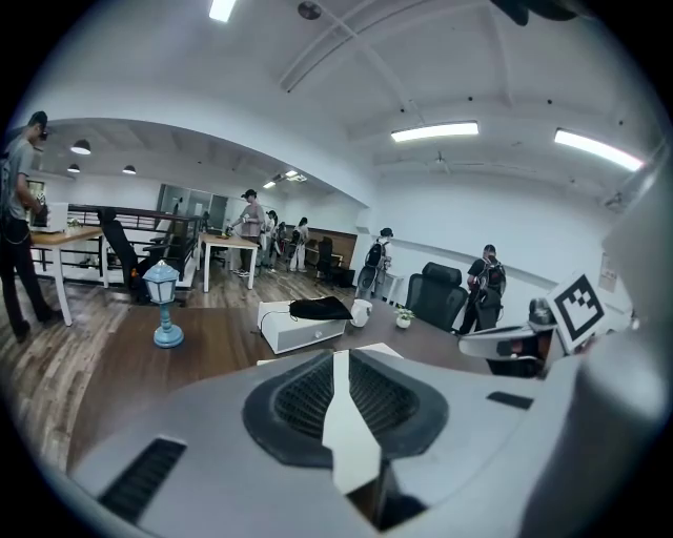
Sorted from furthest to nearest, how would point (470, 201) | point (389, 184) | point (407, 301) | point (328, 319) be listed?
point (389, 184) > point (470, 201) > point (407, 301) > point (328, 319)

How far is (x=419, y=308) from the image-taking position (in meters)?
1.260

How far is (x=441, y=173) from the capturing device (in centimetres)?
254.9

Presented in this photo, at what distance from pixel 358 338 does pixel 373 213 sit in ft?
11.660

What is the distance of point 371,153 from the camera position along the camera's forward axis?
10.057ft

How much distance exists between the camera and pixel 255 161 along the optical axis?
12.933 ft

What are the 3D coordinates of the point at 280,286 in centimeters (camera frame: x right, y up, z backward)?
(-107.0, -28.9, -281.4)

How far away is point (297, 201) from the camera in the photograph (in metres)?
5.201

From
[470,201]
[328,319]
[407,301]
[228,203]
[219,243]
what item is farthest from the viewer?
[228,203]

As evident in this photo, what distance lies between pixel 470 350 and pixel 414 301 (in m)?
1.254

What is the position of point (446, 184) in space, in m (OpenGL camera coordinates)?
(2.082, 1.670, -2.489)

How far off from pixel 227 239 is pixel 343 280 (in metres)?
2.531

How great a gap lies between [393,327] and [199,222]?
4.057 meters

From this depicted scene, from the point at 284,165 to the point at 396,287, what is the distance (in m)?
2.990

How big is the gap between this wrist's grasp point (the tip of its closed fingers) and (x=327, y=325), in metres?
0.364

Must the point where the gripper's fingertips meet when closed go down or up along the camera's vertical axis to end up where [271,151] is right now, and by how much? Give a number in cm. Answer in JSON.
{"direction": "up", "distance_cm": 184.4}

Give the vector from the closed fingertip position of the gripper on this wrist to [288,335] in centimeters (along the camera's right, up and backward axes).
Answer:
(-13.1, -10.8, -25.6)

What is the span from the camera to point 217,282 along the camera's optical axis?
7.271 feet

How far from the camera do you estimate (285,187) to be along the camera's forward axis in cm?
513.4

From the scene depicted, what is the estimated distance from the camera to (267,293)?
2361mm

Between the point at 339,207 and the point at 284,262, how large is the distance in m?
2.335

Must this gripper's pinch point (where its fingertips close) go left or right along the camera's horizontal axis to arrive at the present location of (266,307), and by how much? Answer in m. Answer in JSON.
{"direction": "left", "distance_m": 0.207}

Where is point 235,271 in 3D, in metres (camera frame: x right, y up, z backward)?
(-2.097, -0.018, -2.890)

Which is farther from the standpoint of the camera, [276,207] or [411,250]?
[276,207]

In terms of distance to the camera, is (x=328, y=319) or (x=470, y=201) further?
(x=470, y=201)

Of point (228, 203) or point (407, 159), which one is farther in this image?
point (228, 203)

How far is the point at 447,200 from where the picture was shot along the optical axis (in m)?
2.486
